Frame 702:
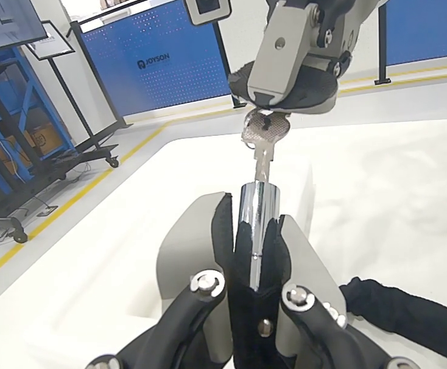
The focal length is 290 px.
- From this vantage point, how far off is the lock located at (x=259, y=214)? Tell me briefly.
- Approximately 11 centimeters.
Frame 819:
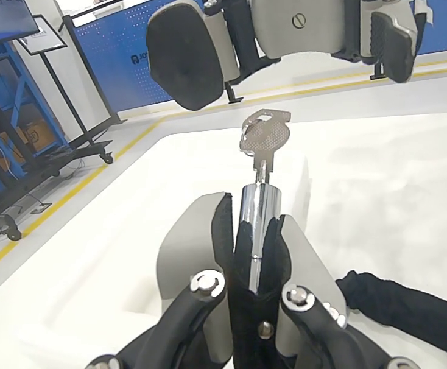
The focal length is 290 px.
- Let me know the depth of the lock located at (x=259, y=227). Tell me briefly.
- Estimated at 12 centimeters.
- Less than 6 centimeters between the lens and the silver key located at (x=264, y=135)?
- no
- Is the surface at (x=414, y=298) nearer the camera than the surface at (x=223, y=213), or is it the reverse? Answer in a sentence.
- The surface at (x=223, y=213) is in front.
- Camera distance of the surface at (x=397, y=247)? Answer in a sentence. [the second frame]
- I'd say 26 centimeters.
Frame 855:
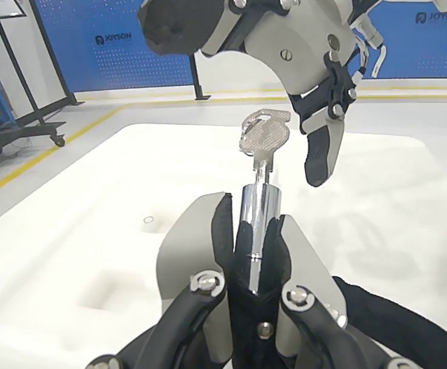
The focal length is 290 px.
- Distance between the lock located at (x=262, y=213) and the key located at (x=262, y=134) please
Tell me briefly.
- roughly 4 centimeters
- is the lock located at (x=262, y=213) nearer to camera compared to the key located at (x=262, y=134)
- yes
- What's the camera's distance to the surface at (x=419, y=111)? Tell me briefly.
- Roughly 223 centimeters from the viewpoint.
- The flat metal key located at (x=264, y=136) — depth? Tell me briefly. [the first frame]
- Roughly 15 centimeters.
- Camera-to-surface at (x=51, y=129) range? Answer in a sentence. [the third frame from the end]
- The surface at (x=51, y=129) sits about 309 centimeters away.
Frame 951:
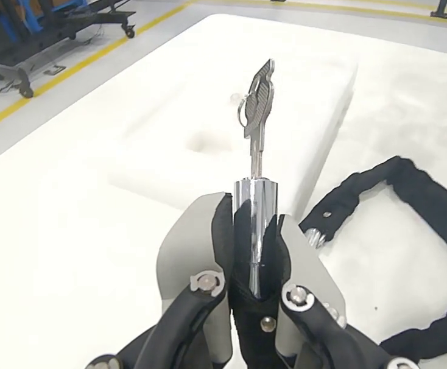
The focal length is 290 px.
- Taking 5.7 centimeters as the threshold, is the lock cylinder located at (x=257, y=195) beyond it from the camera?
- yes
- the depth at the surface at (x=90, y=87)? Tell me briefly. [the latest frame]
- 195 centimeters.
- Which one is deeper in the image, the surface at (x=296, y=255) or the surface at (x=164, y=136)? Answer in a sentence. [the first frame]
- I'd go with the surface at (x=164, y=136).
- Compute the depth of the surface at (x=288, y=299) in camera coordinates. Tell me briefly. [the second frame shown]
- Somewhere near 8 centimeters.
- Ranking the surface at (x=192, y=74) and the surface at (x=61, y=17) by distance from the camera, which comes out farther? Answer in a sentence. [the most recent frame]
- The surface at (x=61, y=17) sits farther back.
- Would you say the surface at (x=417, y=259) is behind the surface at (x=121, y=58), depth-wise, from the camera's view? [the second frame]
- no
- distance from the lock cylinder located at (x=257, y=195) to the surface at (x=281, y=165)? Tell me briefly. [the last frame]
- Close to 15 centimeters.
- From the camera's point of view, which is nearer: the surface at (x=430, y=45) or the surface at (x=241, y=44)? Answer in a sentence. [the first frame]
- The surface at (x=430, y=45) is nearer the lens.
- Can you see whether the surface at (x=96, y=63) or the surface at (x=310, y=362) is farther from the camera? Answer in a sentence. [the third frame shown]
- The surface at (x=96, y=63) lies farther out.
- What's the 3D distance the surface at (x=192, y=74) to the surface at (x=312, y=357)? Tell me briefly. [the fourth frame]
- ~39 centimeters
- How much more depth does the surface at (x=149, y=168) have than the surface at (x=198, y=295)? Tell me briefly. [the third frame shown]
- Estimated 33 centimeters.
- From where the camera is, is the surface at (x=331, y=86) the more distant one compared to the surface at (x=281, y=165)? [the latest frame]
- yes
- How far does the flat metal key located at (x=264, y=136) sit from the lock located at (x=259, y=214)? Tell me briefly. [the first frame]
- ~5 centimeters
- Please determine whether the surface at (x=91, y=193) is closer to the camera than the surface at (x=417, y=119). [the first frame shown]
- no
